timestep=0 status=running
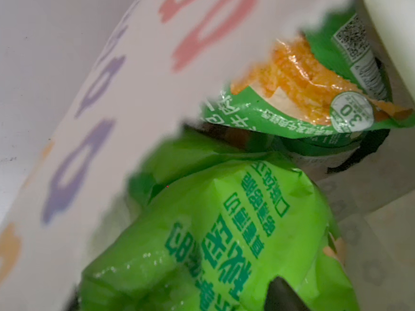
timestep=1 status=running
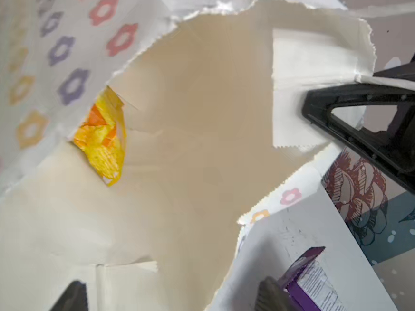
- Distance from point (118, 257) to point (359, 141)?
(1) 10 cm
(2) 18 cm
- 2
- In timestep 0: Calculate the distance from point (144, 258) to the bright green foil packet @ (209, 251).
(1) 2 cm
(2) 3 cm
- 2
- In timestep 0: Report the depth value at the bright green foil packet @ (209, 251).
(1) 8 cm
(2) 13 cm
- 2
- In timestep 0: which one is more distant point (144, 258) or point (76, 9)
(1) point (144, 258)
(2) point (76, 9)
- 2
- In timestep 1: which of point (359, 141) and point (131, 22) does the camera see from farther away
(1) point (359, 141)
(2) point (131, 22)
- 1
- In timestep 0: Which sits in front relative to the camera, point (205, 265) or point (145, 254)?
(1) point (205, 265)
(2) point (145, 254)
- 2
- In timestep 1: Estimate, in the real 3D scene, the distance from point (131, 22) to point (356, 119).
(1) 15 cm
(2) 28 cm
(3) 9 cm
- 1
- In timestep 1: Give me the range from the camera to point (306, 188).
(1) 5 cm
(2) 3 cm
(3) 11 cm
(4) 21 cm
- 4
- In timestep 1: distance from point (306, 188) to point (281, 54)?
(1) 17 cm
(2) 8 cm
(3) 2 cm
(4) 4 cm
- 2
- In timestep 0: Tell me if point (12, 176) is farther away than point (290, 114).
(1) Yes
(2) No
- 1
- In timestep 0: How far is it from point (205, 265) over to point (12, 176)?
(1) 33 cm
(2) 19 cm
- 2
